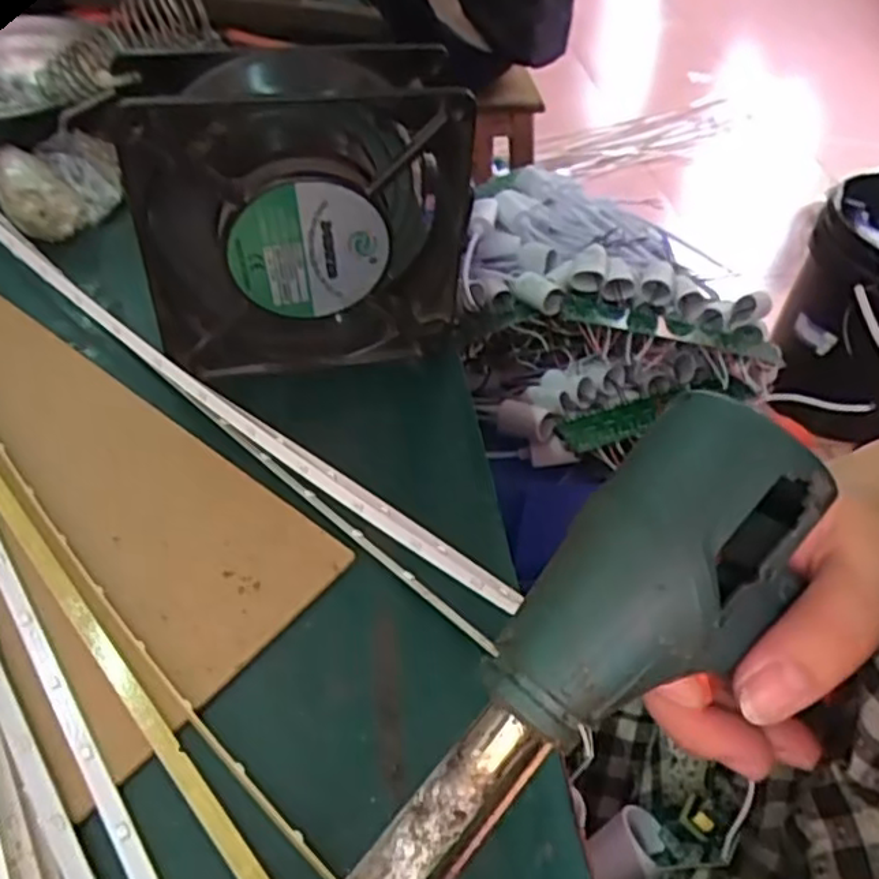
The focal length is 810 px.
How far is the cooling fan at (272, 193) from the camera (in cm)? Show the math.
Edge pixels: (126, 199), (472, 199)
Real span ≈ 13.3 cm
Apparent span = 472 - 126 = 346 px
Distance from the camera = focal length · real span / apparent span = 810 · 13.3 / 346 = 31.1 cm
